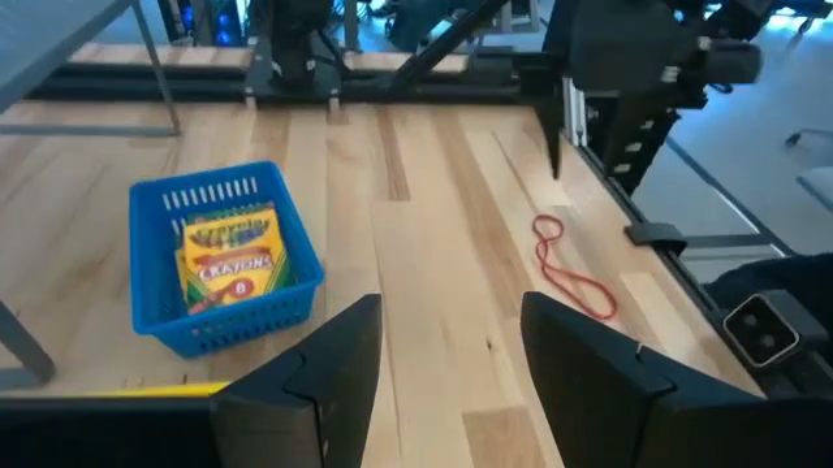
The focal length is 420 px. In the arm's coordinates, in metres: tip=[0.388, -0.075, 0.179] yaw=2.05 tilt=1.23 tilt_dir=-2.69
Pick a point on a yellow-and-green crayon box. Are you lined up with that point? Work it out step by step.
Yellow-and-green crayon box: at (236, 254)
Where the gripper would land if it went straight down: below the image
Gap right in the image ≈ -0.141 m
Gap up in the image ≈ 0.165 m
Image right, in the arm's axes = (cos(yaw), sin(yaw)) = (cos(2.05), sin(2.05)) = (-0.461, 0.887)
Image up, in the arm's axes = (-sin(yaw), cos(yaw)) = (-0.887, -0.461)
Move = gap right × image right + gap up × image up = -0.141 × (-0.461, 0.887) + 0.165 × (-0.887, -0.461) = (-0.081, -0.201) m
Goal = tip + move = (0.388, -0.075) + (-0.081, -0.201) = (0.307, -0.276) m
Distance to move = √((-0.081)² + (-0.201)²) = 0.217 m
Lined up (within 0.02 m)? 0.217 ≥ 0.02, so no
